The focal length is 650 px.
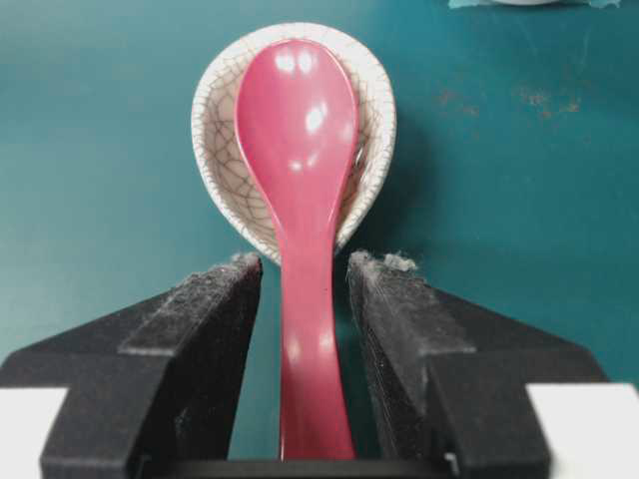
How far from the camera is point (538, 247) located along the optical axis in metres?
0.198

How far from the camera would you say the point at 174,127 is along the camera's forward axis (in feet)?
0.771

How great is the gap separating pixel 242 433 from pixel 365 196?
2.92 inches

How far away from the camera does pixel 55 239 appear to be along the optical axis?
0.701ft

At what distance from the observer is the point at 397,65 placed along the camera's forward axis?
9.39 inches

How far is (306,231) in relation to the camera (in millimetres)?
179

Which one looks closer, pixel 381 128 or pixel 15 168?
pixel 381 128

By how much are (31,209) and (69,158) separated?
23 mm

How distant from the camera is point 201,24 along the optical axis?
0.259 metres

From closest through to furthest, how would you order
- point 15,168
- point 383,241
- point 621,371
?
point 621,371 → point 383,241 → point 15,168

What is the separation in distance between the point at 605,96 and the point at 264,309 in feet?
0.455

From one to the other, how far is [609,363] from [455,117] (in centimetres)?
9.6

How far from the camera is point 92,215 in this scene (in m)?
0.218

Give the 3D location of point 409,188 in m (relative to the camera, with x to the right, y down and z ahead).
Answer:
(0.031, -0.020, 0.212)

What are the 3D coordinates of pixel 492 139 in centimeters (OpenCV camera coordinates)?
(6.0, -3.7, 21.9)

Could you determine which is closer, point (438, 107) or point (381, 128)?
point (381, 128)

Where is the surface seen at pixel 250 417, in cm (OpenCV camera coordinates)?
(-1.8, 4.6, 17.8)

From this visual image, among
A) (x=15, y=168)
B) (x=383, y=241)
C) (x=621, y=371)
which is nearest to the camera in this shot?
(x=621, y=371)

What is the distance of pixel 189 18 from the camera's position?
26.2 cm

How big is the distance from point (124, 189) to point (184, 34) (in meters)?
0.075

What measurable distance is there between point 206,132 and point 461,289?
0.091 meters

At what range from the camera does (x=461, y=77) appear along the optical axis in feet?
0.764
